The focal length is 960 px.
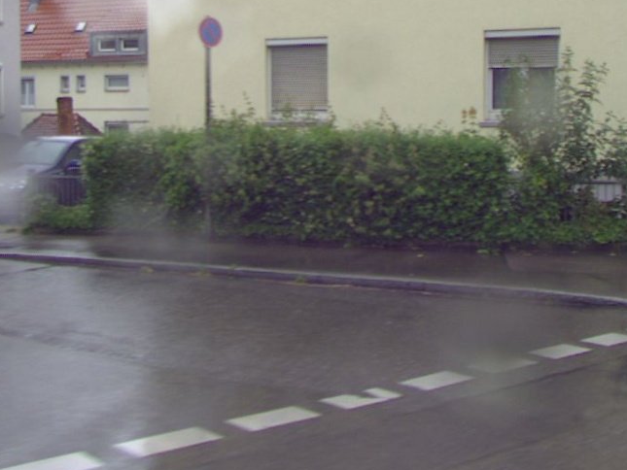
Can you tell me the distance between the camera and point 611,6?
1432 centimetres

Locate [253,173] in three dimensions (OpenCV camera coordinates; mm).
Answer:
(-800, -792, 12669)

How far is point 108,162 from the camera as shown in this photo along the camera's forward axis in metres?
14.0

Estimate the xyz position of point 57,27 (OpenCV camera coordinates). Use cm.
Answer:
(-1283, -995, 4702)

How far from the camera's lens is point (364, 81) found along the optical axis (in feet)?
52.1

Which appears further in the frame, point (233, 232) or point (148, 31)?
point (148, 31)

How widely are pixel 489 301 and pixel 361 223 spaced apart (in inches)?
134

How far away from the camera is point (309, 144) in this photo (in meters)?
12.6

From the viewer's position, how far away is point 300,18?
1613 cm

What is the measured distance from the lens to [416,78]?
1556 cm

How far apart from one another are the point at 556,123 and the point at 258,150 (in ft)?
12.8

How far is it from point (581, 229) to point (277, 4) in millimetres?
6778

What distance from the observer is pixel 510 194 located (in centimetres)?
1220

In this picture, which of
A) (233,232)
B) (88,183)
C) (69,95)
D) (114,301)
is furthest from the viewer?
(69,95)

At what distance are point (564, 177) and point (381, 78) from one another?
14.9 feet

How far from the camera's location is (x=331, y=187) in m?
12.6

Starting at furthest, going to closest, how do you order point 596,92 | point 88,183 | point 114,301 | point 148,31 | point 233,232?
point 148,31
point 88,183
point 233,232
point 596,92
point 114,301

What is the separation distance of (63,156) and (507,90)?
8.16m

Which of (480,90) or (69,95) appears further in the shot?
(69,95)

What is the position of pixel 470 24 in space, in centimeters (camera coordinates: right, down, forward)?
(246, -318, 1510)

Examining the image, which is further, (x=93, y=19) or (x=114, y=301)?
(x=93, y=19)

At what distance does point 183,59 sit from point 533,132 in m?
7.17

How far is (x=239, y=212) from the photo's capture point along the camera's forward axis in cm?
1308
